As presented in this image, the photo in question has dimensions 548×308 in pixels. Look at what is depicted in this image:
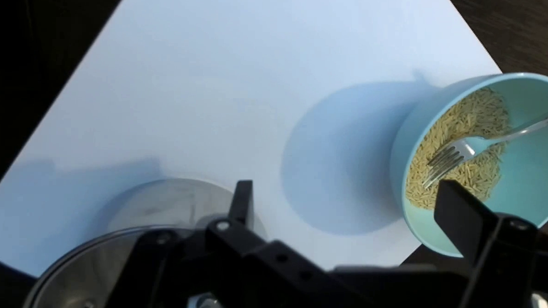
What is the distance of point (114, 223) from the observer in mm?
278

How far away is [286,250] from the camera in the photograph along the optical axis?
95 mm

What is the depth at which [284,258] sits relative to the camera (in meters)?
0.091

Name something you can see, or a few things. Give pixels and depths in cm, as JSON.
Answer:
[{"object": "fork", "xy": [463, 149], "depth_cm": 27.9}]

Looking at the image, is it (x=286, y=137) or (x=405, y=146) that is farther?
(x=286, y=137)

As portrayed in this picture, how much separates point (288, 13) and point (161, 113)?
0.126 m

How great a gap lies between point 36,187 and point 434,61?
0.343m

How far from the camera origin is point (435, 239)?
27.3 cm

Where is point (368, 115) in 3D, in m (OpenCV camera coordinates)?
(0.083, -0.034, 0.296)

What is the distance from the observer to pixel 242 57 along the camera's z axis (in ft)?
0.868

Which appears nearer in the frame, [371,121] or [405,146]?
[405,146]

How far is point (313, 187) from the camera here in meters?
0.309

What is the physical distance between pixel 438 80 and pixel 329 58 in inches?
3.93

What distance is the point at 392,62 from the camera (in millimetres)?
283

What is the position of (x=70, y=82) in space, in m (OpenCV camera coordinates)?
(-0.151, -0.053, 0.254)

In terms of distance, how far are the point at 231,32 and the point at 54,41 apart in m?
0.683

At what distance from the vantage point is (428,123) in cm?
22.7
